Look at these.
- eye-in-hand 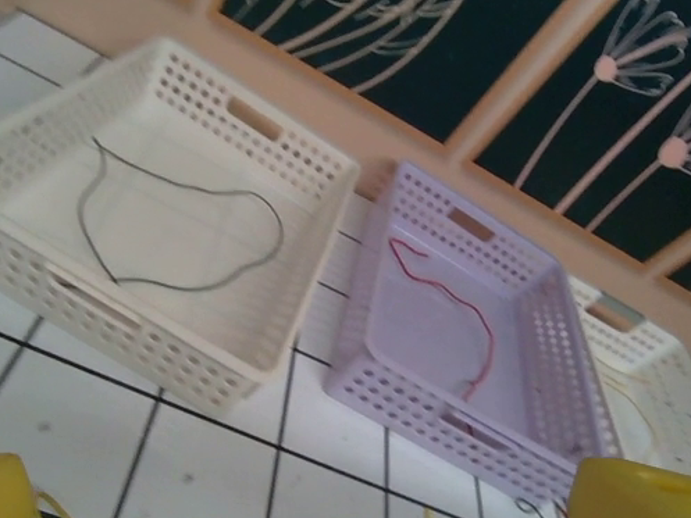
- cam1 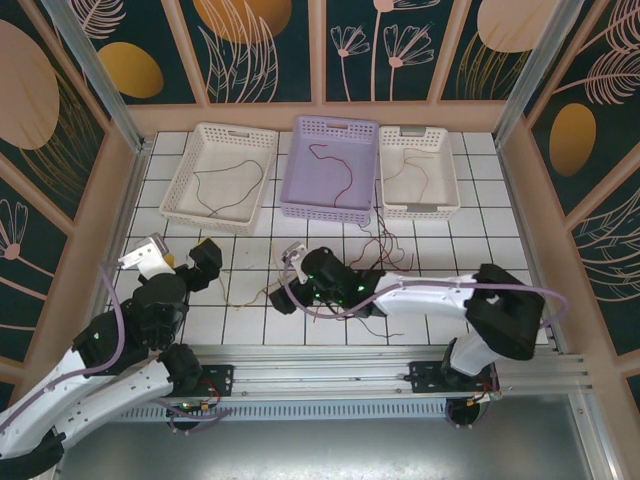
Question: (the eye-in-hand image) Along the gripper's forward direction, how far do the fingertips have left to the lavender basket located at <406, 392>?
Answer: 29.1 cm along the approach axis.

